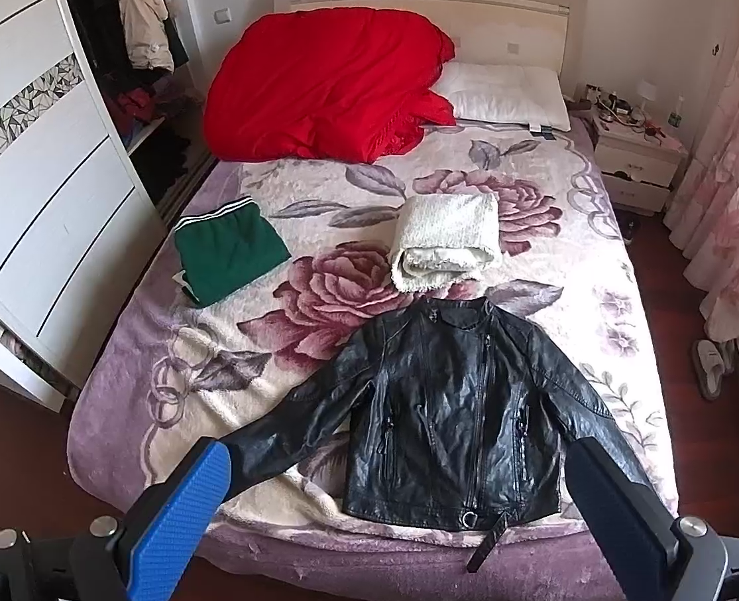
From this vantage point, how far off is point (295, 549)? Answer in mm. about 602 millimetres
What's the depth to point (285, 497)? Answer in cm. about 64.9 centimetres
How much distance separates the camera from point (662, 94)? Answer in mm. about 1387 millimetres
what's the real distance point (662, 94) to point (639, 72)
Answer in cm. about 17.1 centimetres
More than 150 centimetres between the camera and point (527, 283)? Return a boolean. false
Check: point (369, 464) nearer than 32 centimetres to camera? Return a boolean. false
